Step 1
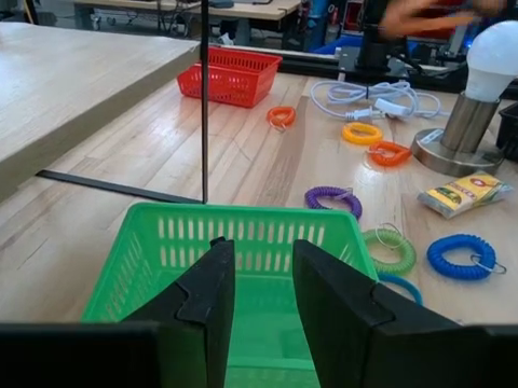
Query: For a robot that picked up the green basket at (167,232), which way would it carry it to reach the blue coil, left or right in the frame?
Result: Right.
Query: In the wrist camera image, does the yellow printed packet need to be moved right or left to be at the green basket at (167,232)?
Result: Left.
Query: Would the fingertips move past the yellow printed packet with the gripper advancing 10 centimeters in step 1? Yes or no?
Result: No.
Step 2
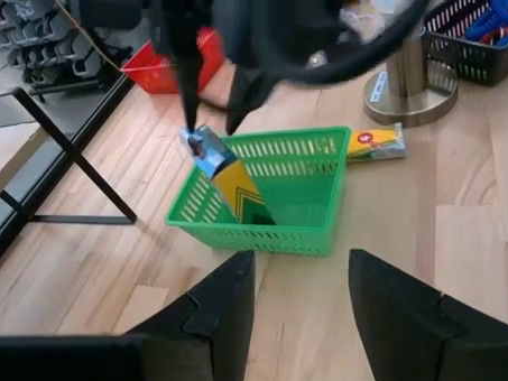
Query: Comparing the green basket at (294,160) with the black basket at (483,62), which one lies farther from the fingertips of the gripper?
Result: The black basket.
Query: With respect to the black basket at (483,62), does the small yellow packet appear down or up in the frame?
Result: Down.
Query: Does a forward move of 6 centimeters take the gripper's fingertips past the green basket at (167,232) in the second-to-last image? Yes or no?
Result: No.
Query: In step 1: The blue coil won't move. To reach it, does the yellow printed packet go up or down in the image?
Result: Down.
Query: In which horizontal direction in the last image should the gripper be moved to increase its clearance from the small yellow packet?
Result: Left.
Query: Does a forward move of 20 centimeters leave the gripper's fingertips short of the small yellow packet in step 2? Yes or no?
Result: Yes.
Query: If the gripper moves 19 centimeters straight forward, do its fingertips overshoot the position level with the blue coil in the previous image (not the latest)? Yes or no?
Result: Yes.
